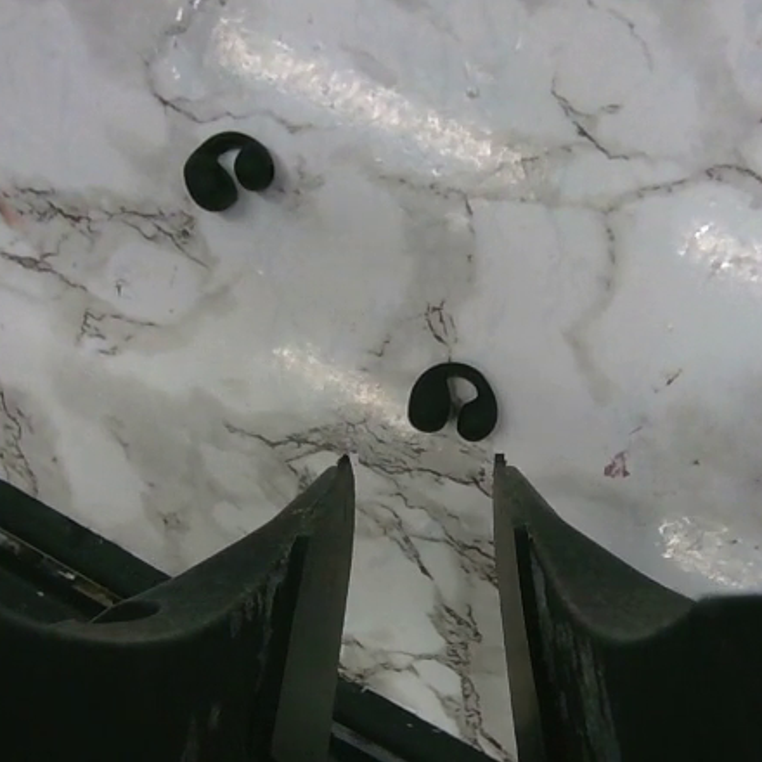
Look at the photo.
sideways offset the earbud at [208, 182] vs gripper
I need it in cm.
Left by 6.5 centimetres

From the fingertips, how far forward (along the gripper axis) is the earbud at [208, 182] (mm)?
Around 97 millimetres

